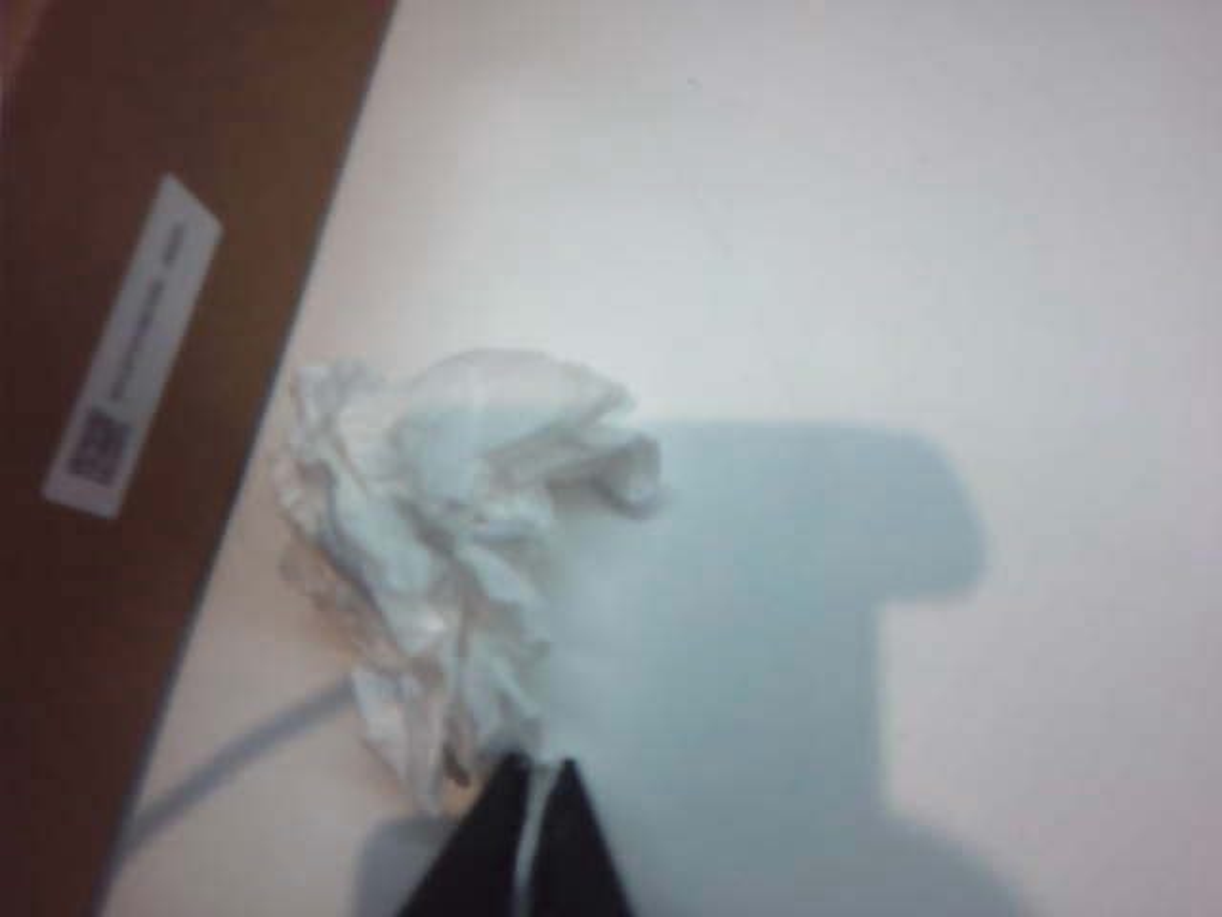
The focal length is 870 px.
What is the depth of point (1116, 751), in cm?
11.4
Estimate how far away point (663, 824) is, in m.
0.119
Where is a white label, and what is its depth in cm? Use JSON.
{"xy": [132, 344], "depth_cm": 11.0}
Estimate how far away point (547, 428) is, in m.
0.113
